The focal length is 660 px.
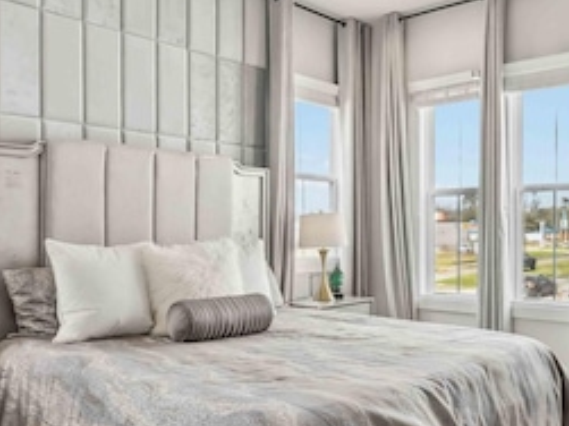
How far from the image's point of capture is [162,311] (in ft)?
10.5

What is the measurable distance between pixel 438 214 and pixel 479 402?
3210 millimetres

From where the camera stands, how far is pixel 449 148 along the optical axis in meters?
5.40

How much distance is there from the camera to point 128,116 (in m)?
3.93

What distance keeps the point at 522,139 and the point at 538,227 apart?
0.67 metres

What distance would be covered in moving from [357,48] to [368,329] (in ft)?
10.1

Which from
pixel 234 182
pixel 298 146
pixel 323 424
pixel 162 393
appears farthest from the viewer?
pixel 298 146

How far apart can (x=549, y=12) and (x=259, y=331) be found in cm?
315

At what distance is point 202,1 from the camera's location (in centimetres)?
442

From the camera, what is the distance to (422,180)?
5.51m

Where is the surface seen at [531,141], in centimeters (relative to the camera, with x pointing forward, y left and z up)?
(487, -184, 52)

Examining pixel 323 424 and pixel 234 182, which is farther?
pixel 234 182

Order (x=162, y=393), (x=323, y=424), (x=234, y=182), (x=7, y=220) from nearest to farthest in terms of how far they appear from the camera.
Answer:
(x=323, y=424), (x=162, y=393), (x=7, y=220), (x=234, y=182)

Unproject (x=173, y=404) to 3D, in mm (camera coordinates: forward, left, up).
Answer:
(2063, 345, -606)

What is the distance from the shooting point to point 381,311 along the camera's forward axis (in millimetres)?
5403

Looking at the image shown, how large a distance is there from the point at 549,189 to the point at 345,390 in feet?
10.8

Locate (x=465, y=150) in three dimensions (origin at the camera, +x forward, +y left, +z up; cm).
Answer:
(530, -147, 49)

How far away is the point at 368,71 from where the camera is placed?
567 cm

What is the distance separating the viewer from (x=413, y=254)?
17.6ft

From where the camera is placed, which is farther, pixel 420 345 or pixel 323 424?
pixel 420 345

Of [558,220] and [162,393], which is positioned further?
[558,220]

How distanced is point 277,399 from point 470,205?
3.69 m

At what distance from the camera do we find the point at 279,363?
2.52 metres
